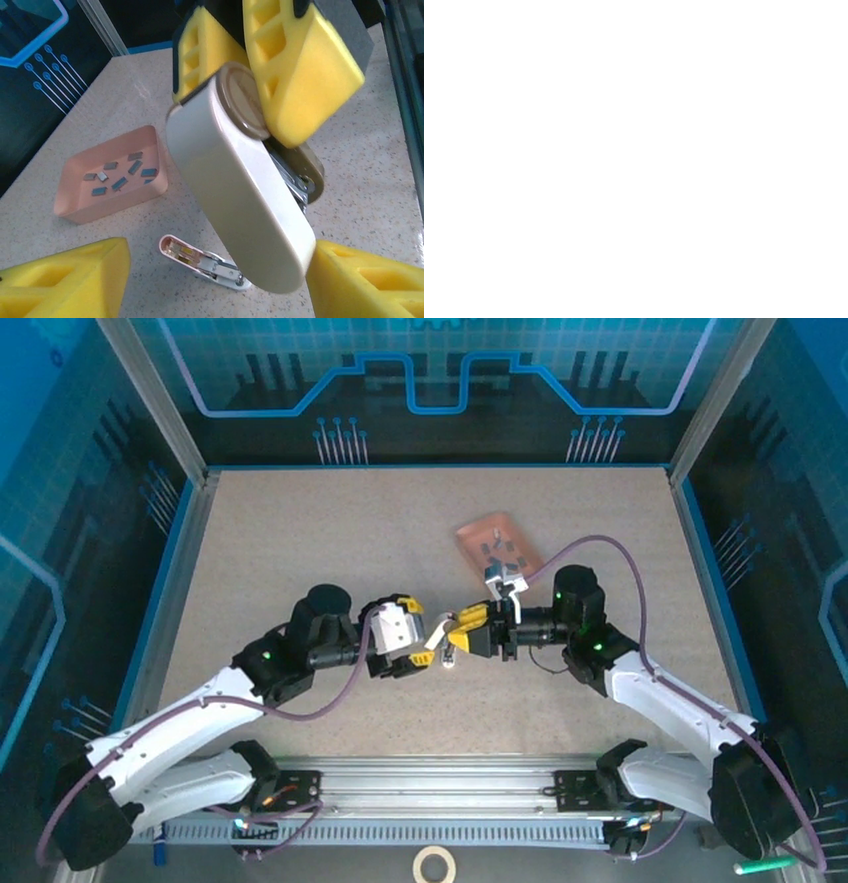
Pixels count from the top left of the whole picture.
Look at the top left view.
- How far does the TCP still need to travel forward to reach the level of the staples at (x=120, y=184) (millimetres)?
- ~298 millimetres
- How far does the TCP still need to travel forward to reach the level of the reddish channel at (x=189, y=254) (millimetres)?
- ~143 millimetres
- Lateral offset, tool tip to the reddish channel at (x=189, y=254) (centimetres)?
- 3.0 centimetres to the left
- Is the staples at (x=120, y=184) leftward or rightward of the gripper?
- Left
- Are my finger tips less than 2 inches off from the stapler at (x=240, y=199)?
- Yes
